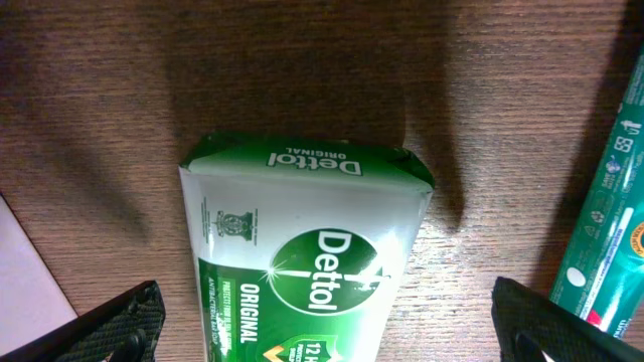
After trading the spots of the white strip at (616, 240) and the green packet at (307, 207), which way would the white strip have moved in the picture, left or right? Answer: left
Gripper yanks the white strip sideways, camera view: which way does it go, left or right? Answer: left
